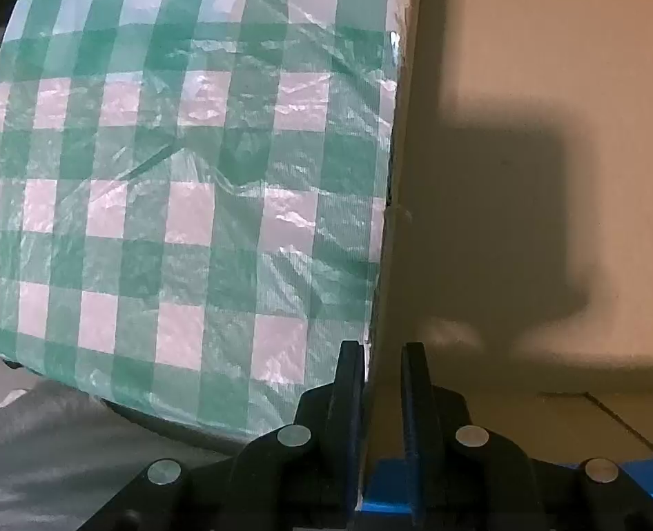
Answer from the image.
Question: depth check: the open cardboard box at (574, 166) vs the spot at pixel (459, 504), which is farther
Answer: My answer is the open cardboard box at (574, 166).

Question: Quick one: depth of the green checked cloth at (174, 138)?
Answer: That's 0.236 metres.

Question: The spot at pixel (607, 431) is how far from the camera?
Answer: Roughly 0.160 metres from the viewpoint.

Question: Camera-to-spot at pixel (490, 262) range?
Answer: Maybe 0.208 metres.

